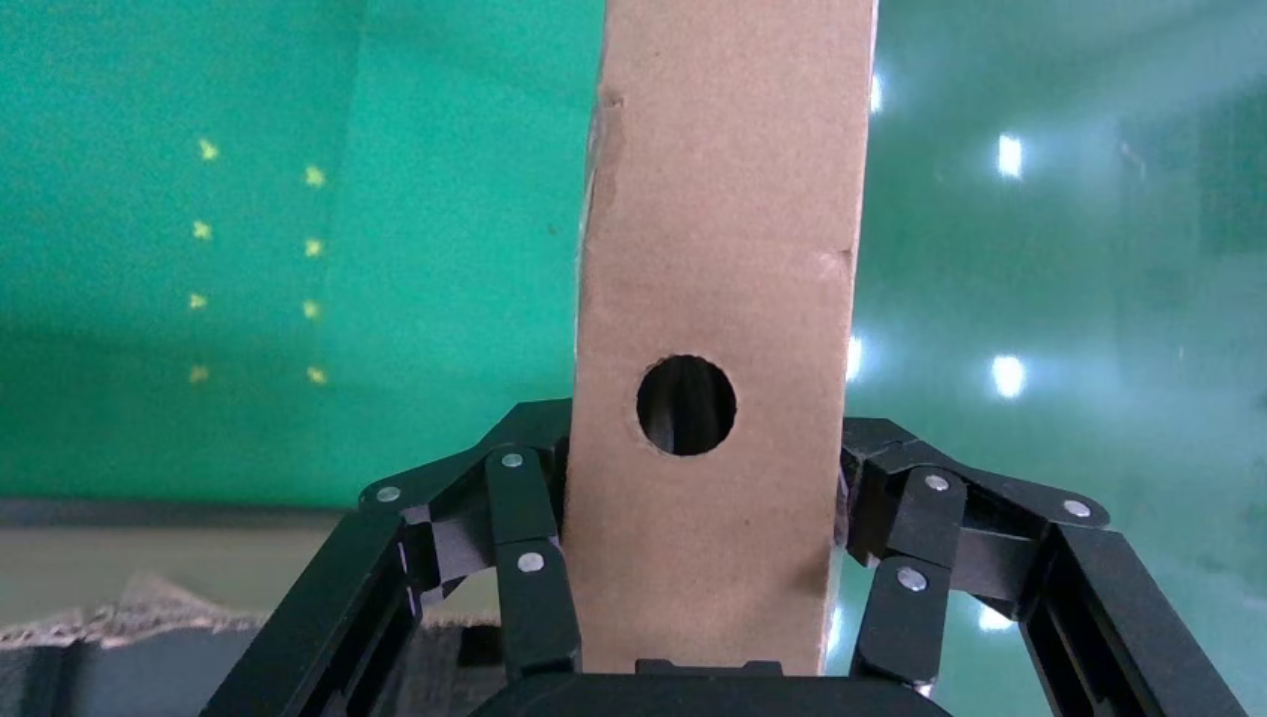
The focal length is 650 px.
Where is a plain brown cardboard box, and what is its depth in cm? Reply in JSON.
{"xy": [728, 150], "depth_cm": 11.4}
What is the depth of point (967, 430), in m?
0.753
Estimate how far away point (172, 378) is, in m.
0.448
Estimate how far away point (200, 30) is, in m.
0.457
